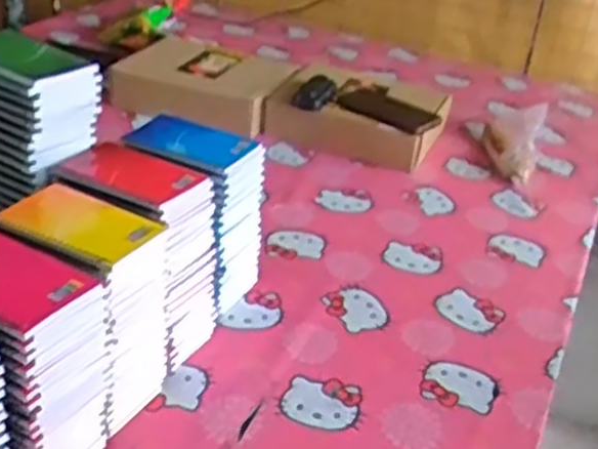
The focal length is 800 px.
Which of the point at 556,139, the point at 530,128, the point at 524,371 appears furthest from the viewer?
the point at 556,139

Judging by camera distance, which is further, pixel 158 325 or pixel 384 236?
pixel 384 236

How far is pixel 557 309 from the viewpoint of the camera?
3.451 ft

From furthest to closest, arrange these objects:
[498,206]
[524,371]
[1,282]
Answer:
[498,206], [524,371], [1,282]

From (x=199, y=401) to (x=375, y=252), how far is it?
1.213 feet

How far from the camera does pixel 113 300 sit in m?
0.677

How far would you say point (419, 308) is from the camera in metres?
0.991

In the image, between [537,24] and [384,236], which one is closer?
[384,236]

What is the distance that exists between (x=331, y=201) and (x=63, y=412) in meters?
0.643

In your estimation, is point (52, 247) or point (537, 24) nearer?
point (52, 247)

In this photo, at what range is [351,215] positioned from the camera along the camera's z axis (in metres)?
1.194

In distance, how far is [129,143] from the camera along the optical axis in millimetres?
871

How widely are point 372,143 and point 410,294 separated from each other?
383 mm

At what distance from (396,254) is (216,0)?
130.0cm

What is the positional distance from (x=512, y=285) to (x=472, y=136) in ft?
1.581

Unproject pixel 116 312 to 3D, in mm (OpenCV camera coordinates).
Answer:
(-156, 75, 689)

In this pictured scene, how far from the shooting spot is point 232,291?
0.942m

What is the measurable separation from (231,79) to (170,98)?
0.123m

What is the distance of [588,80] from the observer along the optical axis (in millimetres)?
2065

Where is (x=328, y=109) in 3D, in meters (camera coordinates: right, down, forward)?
(0.049, -0.192, 1.341)

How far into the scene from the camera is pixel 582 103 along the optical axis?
173.8cm

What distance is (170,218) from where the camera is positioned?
0.752 m

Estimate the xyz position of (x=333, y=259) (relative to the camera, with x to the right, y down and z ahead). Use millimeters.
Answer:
(45, 47, 1062)
